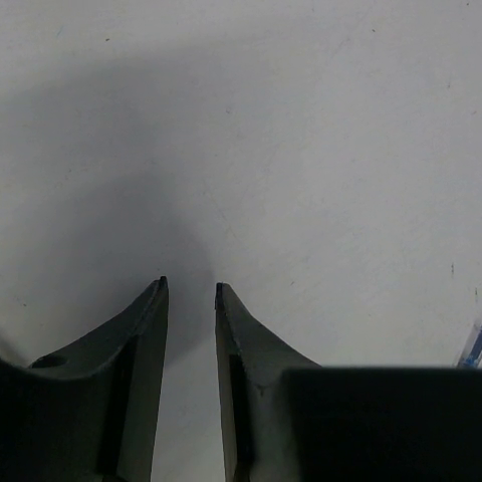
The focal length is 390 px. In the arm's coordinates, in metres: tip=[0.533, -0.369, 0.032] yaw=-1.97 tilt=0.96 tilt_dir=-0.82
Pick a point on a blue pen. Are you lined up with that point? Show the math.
Blue pen: at (480, 338)
Spot straight below the gripper: (183, 287)
Error right in the image ≈ 0.228 m
Error up in the image ≈ -0.051 m
Image right, in the arm's axes = (cos(yaw), sin(yaw)) = (cos(-1.97), sin(-1.97)) = (-0.389, -0.921)
Image up, in the arm's axes = (-sin(yaw), cos(yaw)) = (0.921, -0.389)
Move = error right × image right + error up × image up = 0.228 × (-0.389, -0.921) + (-0.051) × (0.921, -0.389) = (-0.136, -0.190) m
Target = tip + move = (0.533, -0.369) + (-0.136, -0.190) = (0.397, -0.559) m
Length of the move = √((-0.136)² + (-0.190)²) = 0.234 m
Lined up (within 0.02 m)? 0.234 ≥ 0.02, so no
